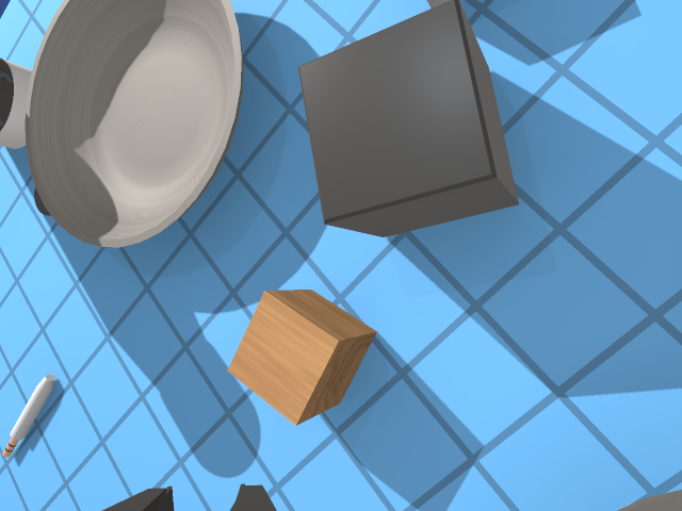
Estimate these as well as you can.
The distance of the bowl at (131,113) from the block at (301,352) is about 5.5 inches.
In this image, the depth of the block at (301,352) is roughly 5.6 inches.
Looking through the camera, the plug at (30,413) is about 9.1 inches away.
